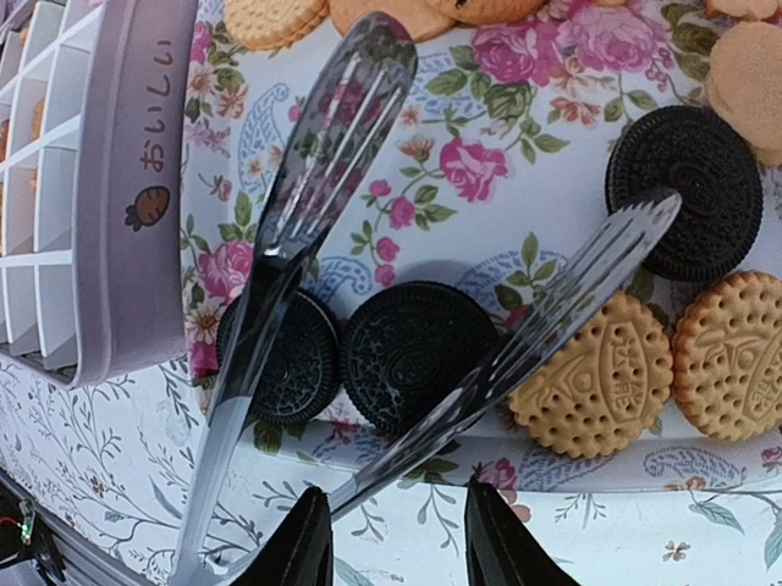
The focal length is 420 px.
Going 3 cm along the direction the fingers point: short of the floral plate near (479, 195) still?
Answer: yes
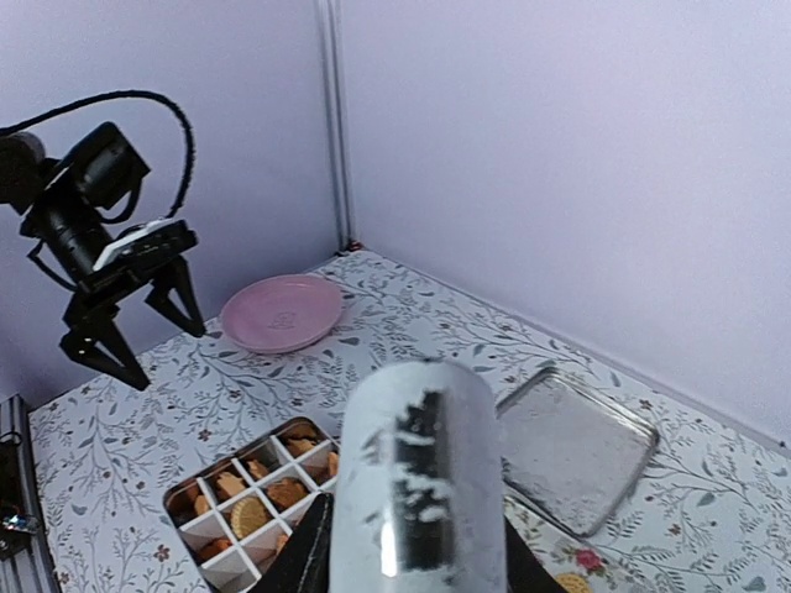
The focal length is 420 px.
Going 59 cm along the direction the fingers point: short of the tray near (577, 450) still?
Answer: no
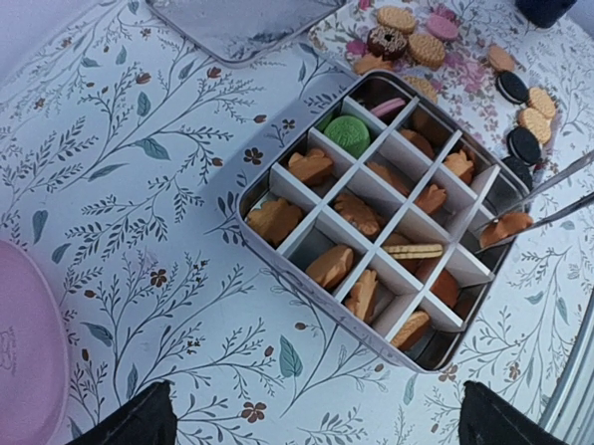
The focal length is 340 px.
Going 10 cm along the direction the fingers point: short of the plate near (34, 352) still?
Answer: no
